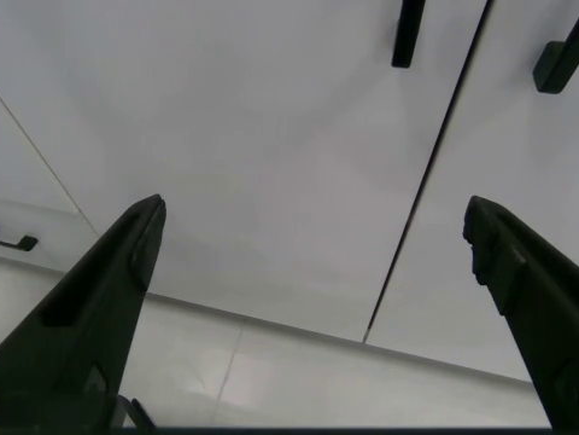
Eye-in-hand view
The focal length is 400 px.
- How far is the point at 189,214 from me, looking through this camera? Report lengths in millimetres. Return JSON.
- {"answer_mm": 442}
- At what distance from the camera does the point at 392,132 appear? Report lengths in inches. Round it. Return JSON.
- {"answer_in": 11}
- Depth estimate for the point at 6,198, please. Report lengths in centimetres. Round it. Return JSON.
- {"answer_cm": 54}
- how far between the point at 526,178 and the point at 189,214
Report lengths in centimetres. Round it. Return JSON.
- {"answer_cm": 33}
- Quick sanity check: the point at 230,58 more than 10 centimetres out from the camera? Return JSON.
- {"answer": true}
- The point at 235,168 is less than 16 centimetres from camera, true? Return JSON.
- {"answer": false}
